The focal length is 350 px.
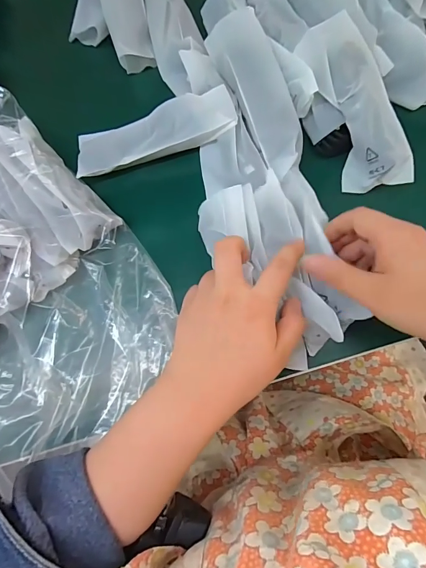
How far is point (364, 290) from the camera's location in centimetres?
23.7

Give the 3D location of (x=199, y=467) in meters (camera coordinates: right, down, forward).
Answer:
(-0.015, 0.195, 0.371)

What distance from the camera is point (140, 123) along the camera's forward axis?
12.65 inches

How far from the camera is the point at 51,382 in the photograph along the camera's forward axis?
307 millimetres

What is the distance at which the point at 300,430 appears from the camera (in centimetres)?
37.3

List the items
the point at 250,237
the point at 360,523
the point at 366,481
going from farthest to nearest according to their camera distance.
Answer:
the point at 250,237 > the point at 366,481 > the point at 360,523

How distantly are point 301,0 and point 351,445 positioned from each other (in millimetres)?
438

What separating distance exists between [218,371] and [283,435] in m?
0.194

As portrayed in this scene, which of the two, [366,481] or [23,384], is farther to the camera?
[23,384]

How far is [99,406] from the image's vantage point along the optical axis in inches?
11.82

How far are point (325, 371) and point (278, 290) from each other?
0.263 metres

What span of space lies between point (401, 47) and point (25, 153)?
352 mm

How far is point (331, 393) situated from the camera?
0.449 m

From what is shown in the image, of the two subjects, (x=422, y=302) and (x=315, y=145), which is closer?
(x=422, y=302)

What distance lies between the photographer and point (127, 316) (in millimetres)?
317

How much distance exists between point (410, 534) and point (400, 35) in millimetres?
381

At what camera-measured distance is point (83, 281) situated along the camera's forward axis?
32.8 centimetres

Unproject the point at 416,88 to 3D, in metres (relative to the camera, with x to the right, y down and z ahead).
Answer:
(0.186, -0.178, 0.318)

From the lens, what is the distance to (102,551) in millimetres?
203

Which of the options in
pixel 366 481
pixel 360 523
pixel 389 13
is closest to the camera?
pixel 360 523

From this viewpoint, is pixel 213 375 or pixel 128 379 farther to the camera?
pixel 128 379

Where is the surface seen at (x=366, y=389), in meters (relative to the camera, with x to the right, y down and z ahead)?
(0.190, 0.130, 0.430)
